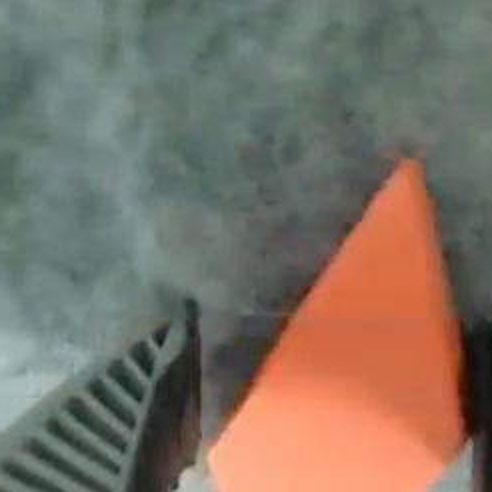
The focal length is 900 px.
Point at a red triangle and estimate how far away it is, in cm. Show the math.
Position in the image: (345, 433)
Endpoints: (273, 352), (444, 470)
Apparent size = √((444 − 273)² + (470 − 352)²) = 208 px
Real size ≈ 2.5 cm
Depth = focal length × real size ÷ apparent size = 900 × 2.5 ÷ 208 = 10.8 cm
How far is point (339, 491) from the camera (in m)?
0.117
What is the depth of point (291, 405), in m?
0.116
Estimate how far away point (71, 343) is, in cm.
11.8
